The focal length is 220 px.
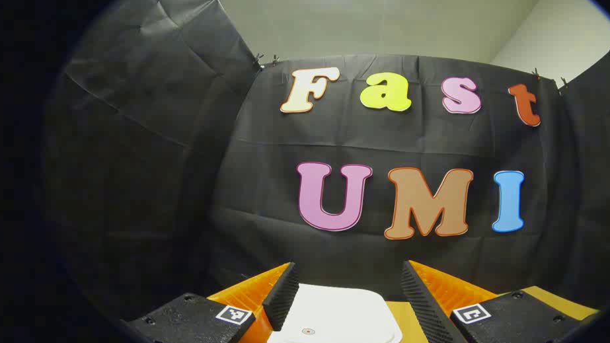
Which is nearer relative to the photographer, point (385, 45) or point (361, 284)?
point (361, 284)

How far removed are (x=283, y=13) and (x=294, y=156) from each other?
1623mm

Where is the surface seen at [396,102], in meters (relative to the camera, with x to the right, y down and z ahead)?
(0.356, -0.317, 0.738)

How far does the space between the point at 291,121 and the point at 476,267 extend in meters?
1.018

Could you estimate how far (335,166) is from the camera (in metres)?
0.759

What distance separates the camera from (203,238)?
0.836m

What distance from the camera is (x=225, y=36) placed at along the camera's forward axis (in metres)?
0.728

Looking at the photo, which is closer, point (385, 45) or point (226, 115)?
point (226, 115)

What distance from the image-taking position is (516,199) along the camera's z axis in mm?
470

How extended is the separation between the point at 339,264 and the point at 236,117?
88.4 cm

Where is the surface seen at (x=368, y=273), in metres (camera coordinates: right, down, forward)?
(0.210, 0.430, 0.655)

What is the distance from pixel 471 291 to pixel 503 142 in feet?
2.697

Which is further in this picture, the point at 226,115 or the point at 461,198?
the point at 226,115

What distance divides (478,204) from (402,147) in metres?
0.377

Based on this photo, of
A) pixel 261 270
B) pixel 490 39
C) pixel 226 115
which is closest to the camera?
pixel 261 270

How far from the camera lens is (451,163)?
0.600m

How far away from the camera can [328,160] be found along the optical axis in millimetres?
775

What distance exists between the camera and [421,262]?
59.2 centimetres

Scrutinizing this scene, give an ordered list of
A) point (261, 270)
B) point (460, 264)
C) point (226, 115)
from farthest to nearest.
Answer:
point (226, 115) > point (261, 270) > point (460, 264)

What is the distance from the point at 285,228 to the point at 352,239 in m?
0.261

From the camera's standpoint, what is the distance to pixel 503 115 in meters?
0.528

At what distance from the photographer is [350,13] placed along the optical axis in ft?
4.372

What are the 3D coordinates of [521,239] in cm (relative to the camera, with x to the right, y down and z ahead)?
(79.4, 32.2, 42.7)
